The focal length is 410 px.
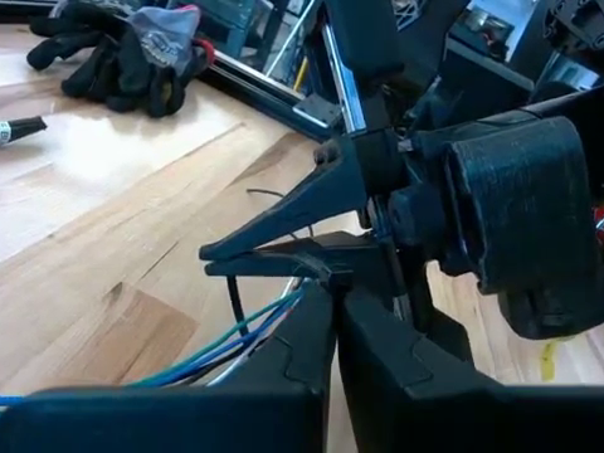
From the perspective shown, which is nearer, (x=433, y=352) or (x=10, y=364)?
(x=433, y=352)

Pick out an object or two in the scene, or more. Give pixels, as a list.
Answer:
- thin black ziptie (237, 302)

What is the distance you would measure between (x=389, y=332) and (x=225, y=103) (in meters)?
0.481

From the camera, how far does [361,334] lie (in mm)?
77

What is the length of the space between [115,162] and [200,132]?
0.123 metres

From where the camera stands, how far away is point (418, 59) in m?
0.443

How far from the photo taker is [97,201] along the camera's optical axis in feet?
0.852

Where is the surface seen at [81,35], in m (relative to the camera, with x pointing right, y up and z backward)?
(-0.213, 0.184, -0.387)

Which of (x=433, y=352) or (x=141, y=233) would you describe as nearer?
(x=433, y=352)

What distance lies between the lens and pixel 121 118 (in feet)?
1.192

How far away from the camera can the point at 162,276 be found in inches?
9.17

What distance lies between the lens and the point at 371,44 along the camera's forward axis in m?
0.157

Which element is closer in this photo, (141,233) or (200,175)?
(141,233)

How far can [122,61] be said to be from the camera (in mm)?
387

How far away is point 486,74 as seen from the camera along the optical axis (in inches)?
32.04

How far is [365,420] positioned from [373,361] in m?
0.015

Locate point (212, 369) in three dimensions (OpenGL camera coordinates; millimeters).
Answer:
(-43, -69, -194)

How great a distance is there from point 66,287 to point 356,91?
0.544 ft
